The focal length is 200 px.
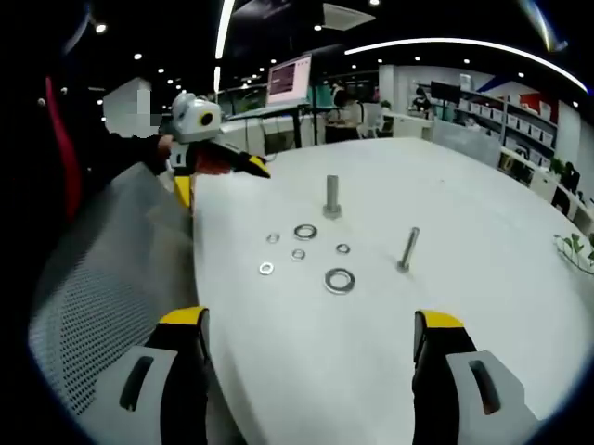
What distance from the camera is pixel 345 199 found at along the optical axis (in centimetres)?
36.4

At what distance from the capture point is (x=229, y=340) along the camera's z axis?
0.521ft

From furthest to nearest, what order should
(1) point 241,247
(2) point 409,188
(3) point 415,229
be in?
1. (2) point 409,188
2. (1) point 241,247
3. (3) point 415,229

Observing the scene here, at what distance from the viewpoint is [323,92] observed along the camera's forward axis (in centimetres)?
168.7

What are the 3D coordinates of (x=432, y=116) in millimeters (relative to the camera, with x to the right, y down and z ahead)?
(2790, -2404, 3107)

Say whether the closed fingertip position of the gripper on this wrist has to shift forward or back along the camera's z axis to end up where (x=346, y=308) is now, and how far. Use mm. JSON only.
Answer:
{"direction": "forward", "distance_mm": 59}

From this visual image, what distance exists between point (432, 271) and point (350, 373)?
159mm

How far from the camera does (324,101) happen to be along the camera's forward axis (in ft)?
5.728

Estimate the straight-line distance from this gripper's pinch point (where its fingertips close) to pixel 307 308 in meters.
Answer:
0.066

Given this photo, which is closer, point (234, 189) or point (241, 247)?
point (241, 247)

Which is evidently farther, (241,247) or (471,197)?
(471,197)

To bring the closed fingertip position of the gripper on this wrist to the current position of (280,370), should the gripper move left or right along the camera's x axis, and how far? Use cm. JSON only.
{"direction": "left", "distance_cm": 2.4}

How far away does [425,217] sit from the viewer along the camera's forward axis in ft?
0.989

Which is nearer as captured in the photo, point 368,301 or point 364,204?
point 368,301

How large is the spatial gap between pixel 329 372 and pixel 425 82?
17.953 feet

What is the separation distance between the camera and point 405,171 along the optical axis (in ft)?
1.591

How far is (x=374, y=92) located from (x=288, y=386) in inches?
231.40

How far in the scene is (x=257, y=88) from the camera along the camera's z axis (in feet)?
12.407

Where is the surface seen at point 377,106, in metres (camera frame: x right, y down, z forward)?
(1.212, -2.012, 2.677)

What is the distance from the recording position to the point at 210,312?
185 millimetres

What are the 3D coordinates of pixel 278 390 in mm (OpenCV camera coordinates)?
(-21, 135, 120)

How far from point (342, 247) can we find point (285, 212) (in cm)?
12.6

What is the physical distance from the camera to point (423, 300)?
176 mm

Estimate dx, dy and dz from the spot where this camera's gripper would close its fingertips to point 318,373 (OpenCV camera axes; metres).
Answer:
(0.008, 0.061, 0.006)

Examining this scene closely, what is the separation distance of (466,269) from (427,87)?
4791mm

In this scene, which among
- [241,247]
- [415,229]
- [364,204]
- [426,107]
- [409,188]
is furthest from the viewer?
[426,107]

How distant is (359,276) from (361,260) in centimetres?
2.6
